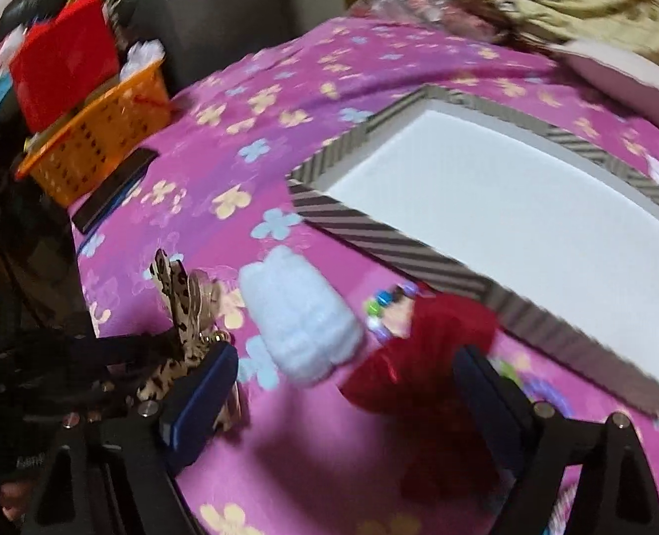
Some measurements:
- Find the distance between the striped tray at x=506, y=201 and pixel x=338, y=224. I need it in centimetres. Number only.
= 14.3
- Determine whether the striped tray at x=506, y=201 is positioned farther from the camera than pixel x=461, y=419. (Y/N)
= Y
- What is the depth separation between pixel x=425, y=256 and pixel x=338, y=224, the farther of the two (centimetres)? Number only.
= 4.0
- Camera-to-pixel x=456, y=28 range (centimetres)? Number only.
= 59.1
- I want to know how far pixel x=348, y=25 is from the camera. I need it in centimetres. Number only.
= 59.0
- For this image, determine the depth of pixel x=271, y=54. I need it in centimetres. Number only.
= 56.0
